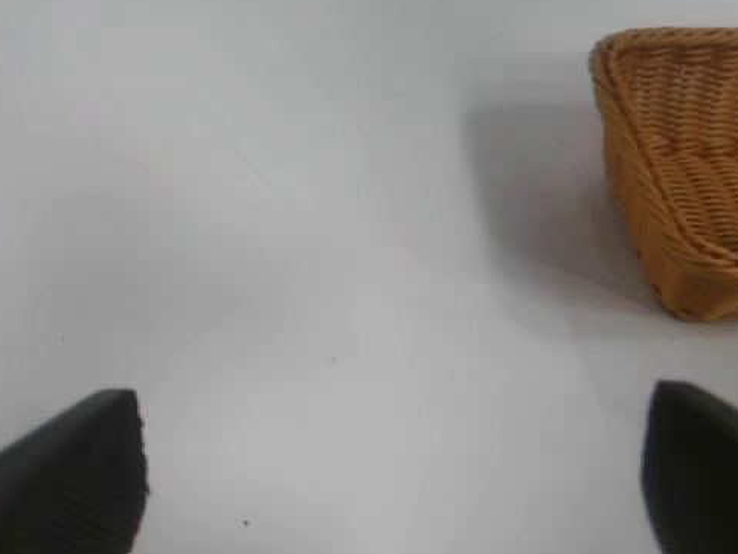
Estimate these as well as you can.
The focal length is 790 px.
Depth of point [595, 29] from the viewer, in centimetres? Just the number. 61.6
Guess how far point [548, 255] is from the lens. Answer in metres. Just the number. 0.460
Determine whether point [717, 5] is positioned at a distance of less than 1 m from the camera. Yes
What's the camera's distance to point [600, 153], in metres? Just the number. 0.520
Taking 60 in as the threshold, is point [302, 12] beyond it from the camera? No
